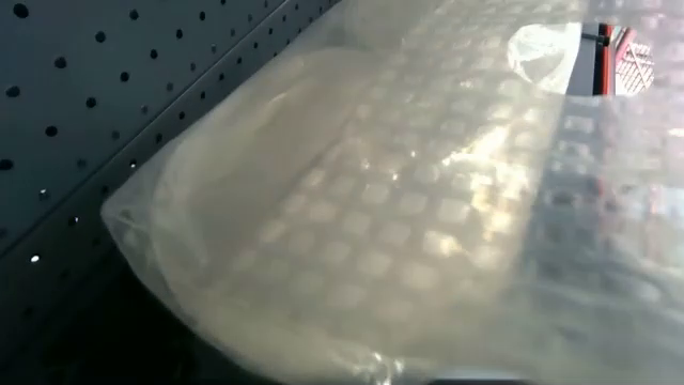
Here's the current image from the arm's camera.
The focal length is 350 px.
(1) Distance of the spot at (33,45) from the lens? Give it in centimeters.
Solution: 17.6
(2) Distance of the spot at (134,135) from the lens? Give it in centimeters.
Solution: 23.8
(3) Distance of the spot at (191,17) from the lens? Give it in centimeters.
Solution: 25.2
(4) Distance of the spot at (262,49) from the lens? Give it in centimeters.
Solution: 33.2
